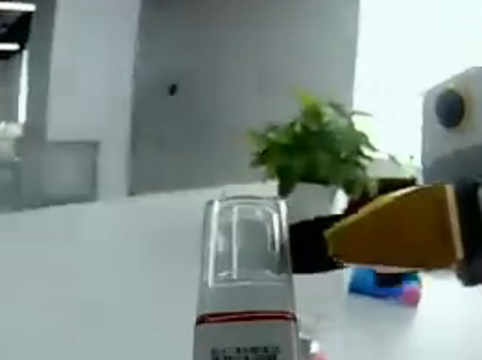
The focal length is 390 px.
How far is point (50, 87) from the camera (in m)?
2.292
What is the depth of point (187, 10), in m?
2.882
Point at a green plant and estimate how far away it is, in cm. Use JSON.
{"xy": [316, 148], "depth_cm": 96.4}
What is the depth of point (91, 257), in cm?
74.7
